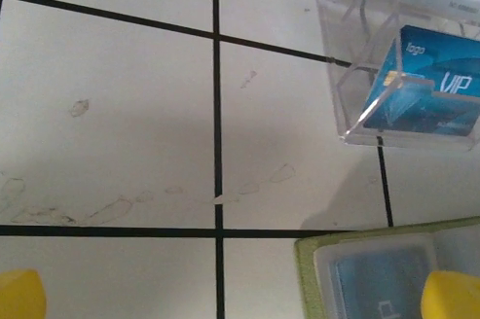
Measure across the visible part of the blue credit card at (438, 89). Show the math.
Physical size ≈ 5.4 cm
Edges: (429, 132), (450, 35)
Apparent size = √((450 - 429)² + (132 - 35)²) = 99 px
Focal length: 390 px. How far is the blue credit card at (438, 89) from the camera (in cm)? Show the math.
Distance = focal length · physical size / apparent size = 390 · 5.4 / 99 = 21.3 cm
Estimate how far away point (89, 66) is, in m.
0.17
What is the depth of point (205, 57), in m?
0.19
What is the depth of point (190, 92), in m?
0.18
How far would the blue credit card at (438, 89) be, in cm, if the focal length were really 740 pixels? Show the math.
Distance = focal length · physical size / apparent size = 740 · 5.4 / 99 = 40.4 cm
